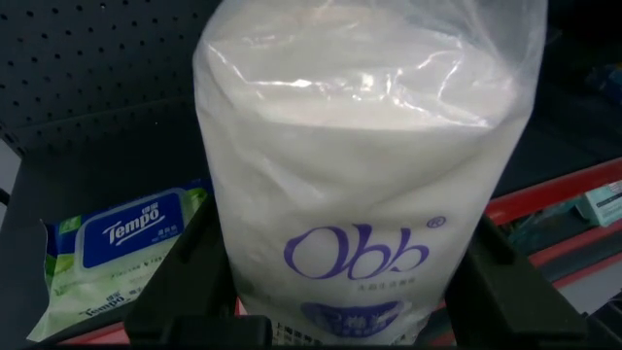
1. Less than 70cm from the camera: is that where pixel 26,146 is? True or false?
True
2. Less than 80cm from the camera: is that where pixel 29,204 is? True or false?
True
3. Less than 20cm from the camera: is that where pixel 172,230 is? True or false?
False
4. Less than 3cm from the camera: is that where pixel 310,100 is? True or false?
False
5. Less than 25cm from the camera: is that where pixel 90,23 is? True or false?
False
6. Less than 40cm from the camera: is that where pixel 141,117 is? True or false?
False
